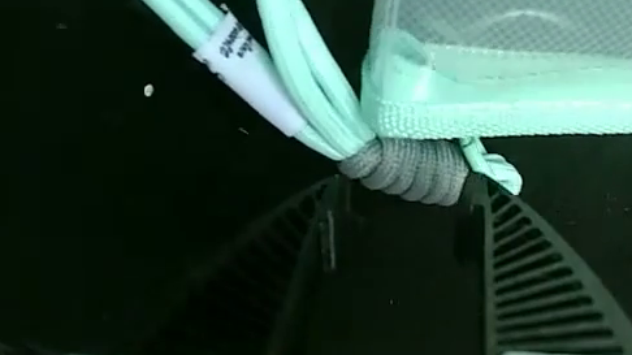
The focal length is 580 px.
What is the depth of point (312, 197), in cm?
12.7
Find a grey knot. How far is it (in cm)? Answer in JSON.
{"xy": [427, 170], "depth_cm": 15.1}
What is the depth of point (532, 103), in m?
0.140
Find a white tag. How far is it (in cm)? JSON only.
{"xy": [233, 53], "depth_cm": 12.8}
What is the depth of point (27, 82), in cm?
15.3
